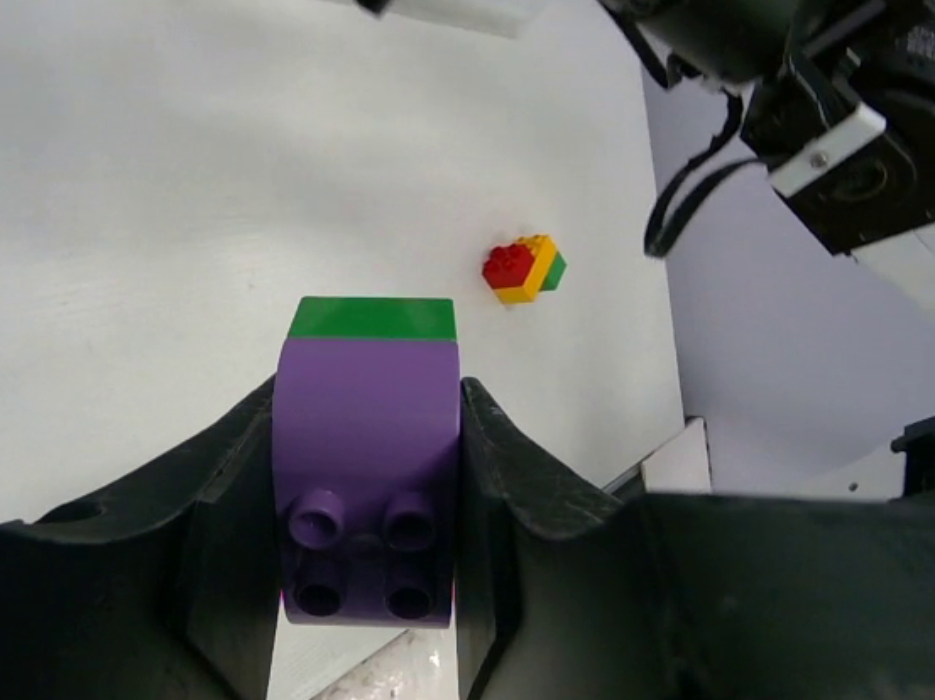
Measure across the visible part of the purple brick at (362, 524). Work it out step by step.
Real span ≈ 5.2 cm
Edges: (360, 625), (368, 341)
Span in pixels = sqrt((368 - 360)^2 + (625 - 341)^2) = 284 px
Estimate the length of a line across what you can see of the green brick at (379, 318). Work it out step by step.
Real span ≈ 3.0 cm
Edges: (295, 316), (454, 320)
Span in pixels = sqrt((454 - 295)^2 + (320 - 316)^2) = 159 px
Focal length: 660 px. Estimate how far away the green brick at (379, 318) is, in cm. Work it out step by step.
Depth = focal length * real span / span in pixels = 660 * 3.0 / 159 = 12.5 cm
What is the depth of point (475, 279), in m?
0.546
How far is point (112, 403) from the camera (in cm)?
33.4
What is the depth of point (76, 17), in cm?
33.1
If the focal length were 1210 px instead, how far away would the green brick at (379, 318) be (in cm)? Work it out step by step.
Depth = focal length * real span / span in pixels = 1210 * 3.0 / 159 = 22.8 cm
